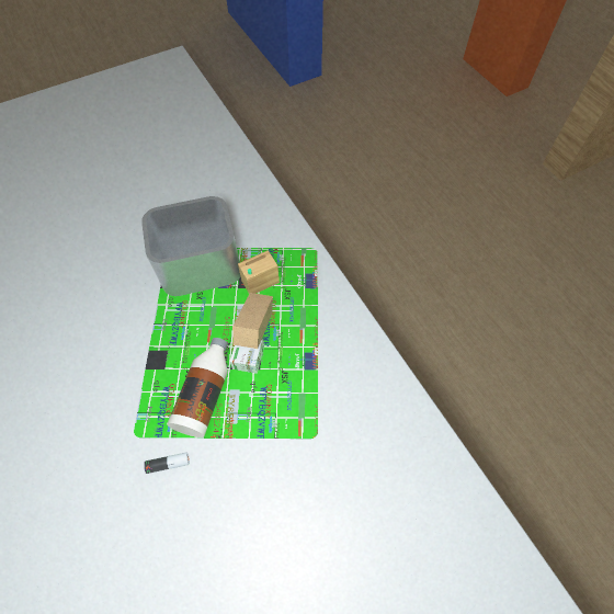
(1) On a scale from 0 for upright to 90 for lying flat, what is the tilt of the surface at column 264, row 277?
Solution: 1°
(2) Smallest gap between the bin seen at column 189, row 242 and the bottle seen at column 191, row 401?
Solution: 13.1 centimeters
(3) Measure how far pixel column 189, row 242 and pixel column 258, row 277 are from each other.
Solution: 19.9 centimeters
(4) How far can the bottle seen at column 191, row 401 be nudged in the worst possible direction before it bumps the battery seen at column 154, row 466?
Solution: 2.9 centimeters
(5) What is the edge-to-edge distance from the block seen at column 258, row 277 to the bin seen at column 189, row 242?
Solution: 0.8 centimeters
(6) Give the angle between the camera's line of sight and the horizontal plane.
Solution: 60°
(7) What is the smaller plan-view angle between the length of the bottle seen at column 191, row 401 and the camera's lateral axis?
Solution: 75°
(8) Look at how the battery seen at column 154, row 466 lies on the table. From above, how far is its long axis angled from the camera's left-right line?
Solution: 12°
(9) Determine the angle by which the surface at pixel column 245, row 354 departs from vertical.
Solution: 90°
